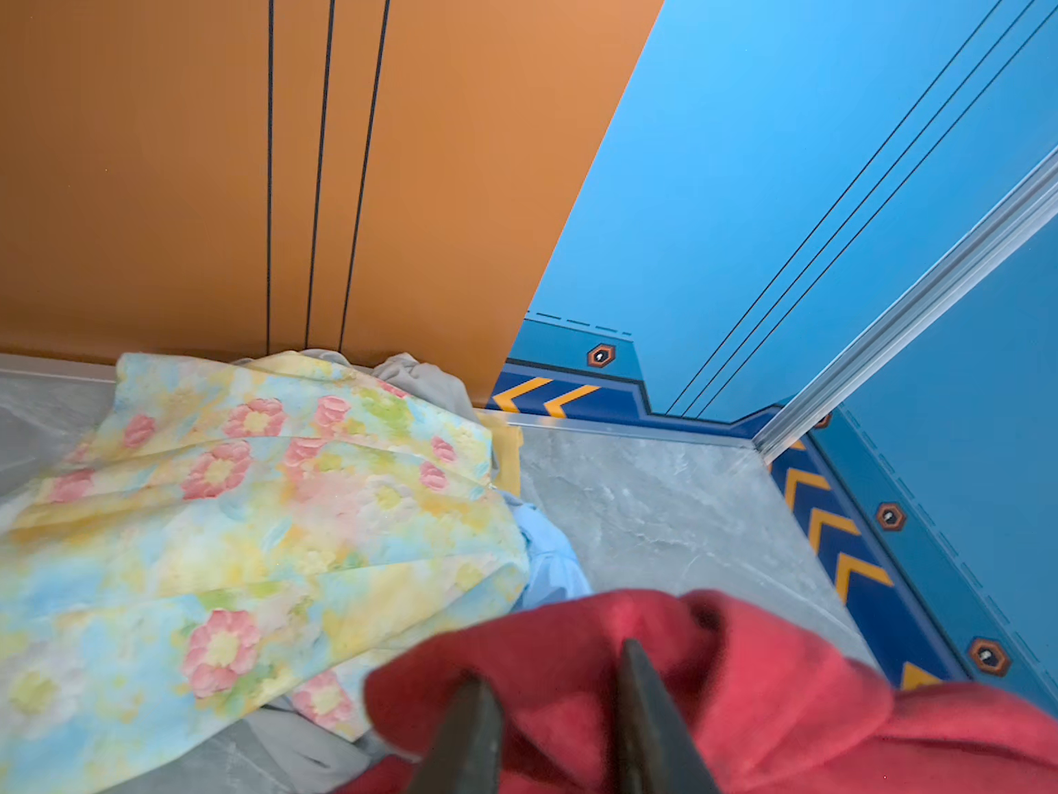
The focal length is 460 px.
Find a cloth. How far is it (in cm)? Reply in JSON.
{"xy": [273, 526], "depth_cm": 33.8}
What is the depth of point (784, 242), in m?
0.594
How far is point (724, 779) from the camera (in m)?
0.084
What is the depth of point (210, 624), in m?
0.314
